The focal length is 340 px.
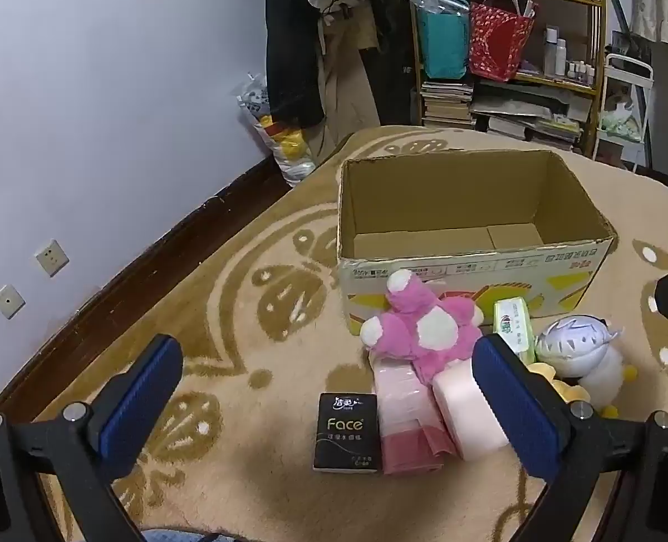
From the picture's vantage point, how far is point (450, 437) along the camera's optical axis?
21.5 centimetres

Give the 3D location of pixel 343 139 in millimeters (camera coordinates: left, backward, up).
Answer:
(-37, -1206, 484)

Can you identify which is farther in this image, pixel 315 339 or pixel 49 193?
pixel 49 193

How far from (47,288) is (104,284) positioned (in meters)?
0.215

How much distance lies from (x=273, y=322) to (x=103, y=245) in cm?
87.1

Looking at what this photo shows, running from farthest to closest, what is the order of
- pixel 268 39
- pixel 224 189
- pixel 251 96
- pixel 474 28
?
pixel 224 189 → pixel 251 96 → pixel 268 39 → pixel 474 28

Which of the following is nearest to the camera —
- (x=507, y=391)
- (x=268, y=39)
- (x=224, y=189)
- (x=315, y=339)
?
(x=507, y=391)

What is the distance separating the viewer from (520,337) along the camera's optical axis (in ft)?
0.714

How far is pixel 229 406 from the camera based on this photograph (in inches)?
11.03

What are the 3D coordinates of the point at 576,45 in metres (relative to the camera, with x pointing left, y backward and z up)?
(-0.920, -0.823, 0.807)

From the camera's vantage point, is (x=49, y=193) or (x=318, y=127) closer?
(x=49, y=193)

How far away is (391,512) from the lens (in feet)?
0.672

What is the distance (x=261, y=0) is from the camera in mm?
989

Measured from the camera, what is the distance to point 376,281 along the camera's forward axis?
0.257 meters

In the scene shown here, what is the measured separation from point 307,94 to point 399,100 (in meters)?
0.360

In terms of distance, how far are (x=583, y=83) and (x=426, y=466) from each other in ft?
4.084

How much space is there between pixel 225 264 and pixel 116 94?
0.779 m

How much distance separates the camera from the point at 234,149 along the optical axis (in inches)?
47.95

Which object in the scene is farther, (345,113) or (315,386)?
(345,113)

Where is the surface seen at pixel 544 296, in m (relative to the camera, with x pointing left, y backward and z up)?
(-0.194, -0.275, -0.028)

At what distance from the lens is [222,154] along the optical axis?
1.181 metres

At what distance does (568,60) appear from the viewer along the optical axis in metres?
0.833

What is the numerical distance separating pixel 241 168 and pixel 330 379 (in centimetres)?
117.2
